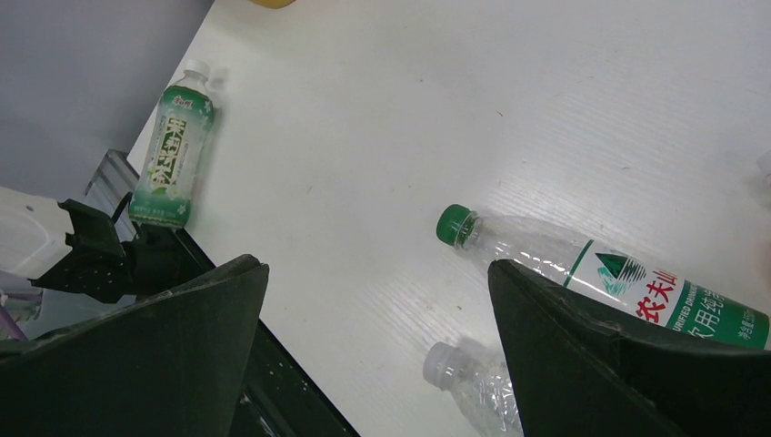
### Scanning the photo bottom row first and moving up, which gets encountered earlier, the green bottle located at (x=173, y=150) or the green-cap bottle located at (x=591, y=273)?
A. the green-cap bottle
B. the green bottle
A.

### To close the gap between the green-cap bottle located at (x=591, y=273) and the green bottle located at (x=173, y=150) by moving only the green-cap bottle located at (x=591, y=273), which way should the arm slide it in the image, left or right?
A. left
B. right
A.

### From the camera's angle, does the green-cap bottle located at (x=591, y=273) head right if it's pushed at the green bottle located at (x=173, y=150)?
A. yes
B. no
B.

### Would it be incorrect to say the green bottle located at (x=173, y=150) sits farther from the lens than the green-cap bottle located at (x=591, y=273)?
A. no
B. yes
A.

